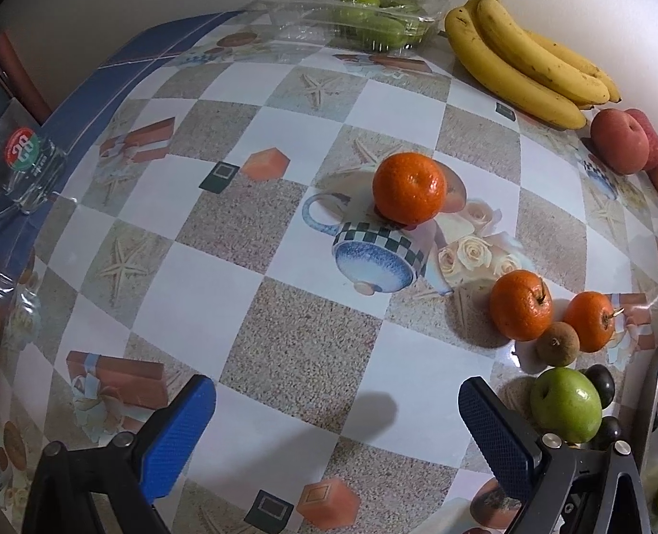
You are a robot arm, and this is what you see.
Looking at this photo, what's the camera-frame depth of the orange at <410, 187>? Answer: 138 millimetres
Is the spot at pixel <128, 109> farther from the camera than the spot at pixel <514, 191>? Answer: yes
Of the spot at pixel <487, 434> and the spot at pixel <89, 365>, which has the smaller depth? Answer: the spot at pixel <487, 434>
